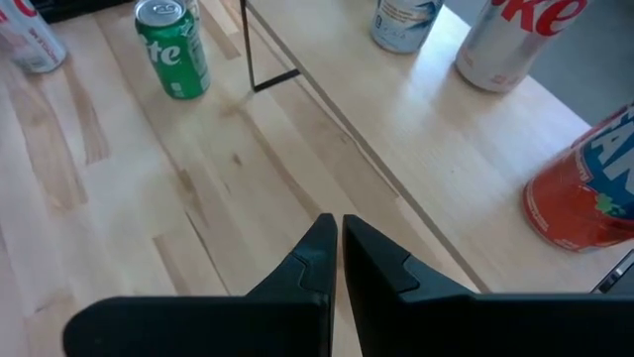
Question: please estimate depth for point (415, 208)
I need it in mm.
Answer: Close to 248 mm.

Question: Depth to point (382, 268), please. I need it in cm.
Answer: The camera is 7 cm from point (382, 268).

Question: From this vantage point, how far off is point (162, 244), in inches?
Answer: It's about 14 in away.

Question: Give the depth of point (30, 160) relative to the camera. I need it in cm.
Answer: Approximately 39 cm.

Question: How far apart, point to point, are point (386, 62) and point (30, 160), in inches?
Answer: I'd say 17 in.

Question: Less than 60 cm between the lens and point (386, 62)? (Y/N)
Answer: Y

